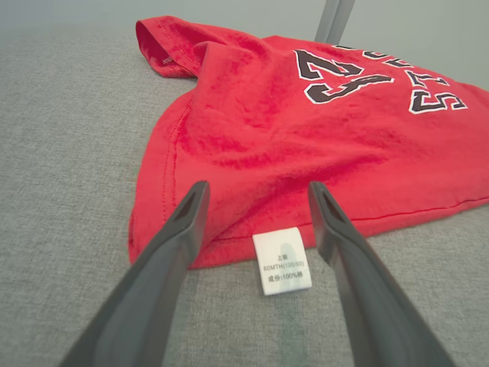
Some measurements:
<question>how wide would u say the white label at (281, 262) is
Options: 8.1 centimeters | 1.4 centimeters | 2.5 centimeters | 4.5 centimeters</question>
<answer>2.5 centimeters</answer>
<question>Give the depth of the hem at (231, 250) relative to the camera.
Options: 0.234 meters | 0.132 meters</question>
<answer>0.132 meters</answer>
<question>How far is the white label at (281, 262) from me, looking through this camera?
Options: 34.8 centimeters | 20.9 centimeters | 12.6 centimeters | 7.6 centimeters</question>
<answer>12.6 centimeters</answer>
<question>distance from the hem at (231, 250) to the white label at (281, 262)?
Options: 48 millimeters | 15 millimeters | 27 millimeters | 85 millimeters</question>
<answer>27 millimeters</answer>
